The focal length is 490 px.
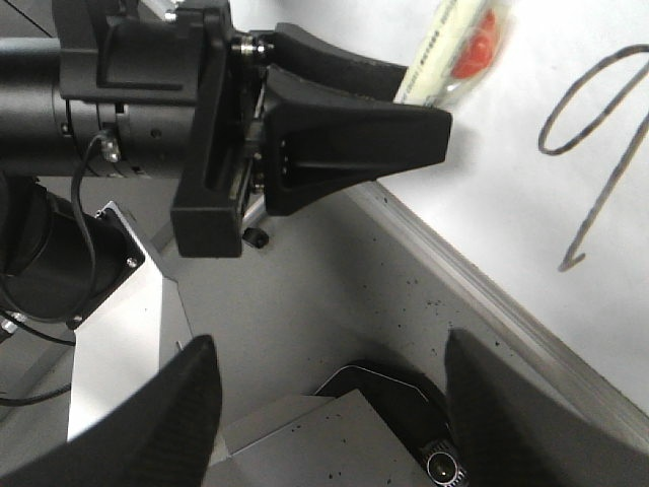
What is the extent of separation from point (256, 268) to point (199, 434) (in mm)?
1266

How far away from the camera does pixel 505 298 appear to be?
0.752 ft

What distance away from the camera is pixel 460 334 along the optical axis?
0.351 feet

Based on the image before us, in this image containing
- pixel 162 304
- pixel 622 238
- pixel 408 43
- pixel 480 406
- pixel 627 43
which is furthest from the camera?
pixel 162 304

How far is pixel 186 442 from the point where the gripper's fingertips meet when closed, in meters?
0.038

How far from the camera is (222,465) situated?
0.676 metres

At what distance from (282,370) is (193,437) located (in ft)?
3.976

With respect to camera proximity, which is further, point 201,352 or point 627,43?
point 627,43

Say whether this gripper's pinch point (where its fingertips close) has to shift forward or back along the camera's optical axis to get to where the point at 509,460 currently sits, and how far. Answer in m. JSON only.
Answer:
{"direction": "back", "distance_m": 0.041}

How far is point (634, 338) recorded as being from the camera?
0.190 meters

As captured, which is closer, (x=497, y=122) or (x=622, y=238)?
(x=622, y=238)

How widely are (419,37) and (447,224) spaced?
0.087 m

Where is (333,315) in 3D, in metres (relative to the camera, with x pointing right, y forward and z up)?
(0.011, 1.237, -0.205)

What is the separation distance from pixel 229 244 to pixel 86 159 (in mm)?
76

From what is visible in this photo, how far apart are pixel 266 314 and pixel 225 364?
17.6cm

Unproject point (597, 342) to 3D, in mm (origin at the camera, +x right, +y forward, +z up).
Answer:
(108, 202, -44)

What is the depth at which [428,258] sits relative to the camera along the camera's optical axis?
0.832 ft

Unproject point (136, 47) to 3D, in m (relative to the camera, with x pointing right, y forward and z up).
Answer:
(-0.068, 0.177, 0.066)

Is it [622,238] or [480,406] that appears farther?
[622,238]

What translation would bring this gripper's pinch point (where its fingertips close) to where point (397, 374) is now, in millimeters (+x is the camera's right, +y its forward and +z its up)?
(159, 1045, -300)

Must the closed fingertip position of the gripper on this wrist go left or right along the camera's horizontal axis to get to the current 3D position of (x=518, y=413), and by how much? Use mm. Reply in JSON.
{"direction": "right", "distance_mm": 28}

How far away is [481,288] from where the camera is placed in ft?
0.774

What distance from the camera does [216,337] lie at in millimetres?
1353

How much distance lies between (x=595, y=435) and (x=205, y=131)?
127 millimetres

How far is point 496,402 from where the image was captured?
0.081m

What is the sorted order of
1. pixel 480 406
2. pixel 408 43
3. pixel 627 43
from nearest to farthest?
1. pixel 480 406
2. pixel 627 43
3. pixel 408 43

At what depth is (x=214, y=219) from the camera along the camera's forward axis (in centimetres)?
14.6
